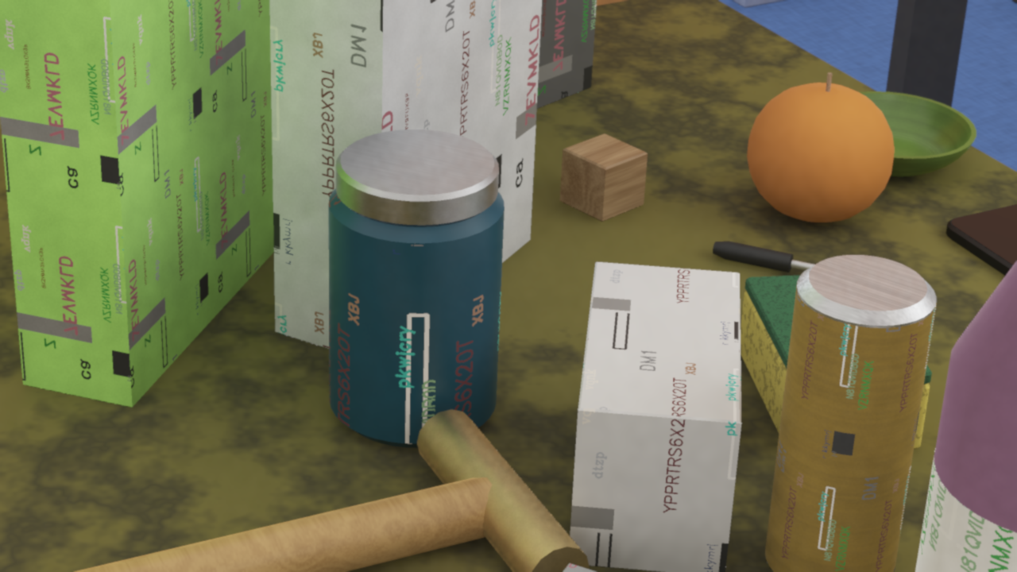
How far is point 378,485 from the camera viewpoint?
90.0cm

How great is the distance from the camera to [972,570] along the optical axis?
2.102 feet

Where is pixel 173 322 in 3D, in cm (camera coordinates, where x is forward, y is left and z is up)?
(97.5, 15.7, -1.7)

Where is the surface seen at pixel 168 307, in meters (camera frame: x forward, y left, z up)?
(0.966, 0.157, -0.010)

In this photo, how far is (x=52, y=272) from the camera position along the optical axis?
3.036 feet

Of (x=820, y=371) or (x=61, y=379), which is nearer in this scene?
(x=820, y=371)

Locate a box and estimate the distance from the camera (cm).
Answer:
(659, 419), 81.8 cm

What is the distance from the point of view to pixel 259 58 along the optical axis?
1.02 metres

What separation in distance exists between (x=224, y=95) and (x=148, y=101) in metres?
0.08

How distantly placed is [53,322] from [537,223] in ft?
0.96

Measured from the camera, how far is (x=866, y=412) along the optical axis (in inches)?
31.21

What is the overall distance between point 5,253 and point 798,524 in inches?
18.19

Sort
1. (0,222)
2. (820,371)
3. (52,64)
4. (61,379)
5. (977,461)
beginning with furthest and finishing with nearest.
(0,222)
(61,379)
(52,64)
(820,371)
(977,461)

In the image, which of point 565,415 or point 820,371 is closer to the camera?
point 820,371

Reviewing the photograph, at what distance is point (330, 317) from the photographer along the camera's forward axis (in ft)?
3.03

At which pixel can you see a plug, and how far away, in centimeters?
[758, 257], 108.6 centimeters

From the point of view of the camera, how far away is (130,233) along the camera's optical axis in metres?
0.91

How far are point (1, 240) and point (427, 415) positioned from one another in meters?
0.30

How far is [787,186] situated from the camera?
1107mm
